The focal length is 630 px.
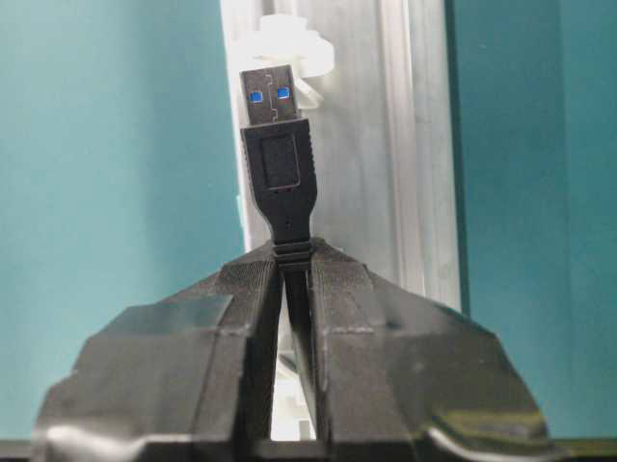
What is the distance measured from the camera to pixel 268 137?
0.120 m

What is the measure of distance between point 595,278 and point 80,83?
0.175 m

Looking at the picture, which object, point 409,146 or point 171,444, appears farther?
point 409,146

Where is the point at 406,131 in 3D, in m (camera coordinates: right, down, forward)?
(0.028, -0.030, 0.174)

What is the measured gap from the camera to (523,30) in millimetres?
190

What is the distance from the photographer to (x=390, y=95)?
0.567 feet

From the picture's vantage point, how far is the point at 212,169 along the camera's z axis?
19.7 centimetres

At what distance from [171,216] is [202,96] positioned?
39 mm

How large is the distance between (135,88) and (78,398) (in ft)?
0.449

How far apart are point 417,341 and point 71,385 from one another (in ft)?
0.150

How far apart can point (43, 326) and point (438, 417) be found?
16.0 cm

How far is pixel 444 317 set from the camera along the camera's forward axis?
0.096m

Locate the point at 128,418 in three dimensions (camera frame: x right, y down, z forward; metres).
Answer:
(-0.022, 0.022, 0.078)

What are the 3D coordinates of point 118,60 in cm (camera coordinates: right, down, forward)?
(-5.8, -5.6, 19.4)

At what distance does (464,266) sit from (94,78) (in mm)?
130

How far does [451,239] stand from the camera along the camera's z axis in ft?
0.584

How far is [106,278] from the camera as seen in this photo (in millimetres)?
201

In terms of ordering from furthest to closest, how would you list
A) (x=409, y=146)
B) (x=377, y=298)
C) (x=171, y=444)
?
(x=409, y=146), (x=377, y=298), (x=171, y=444)

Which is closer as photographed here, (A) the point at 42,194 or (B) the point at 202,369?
(B) the point at 202,369

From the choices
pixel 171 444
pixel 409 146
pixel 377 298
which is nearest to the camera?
pixel 171 444

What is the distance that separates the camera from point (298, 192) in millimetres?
125

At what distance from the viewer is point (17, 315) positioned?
20.1 cm

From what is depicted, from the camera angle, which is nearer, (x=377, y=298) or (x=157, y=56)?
(x=377, y=298)
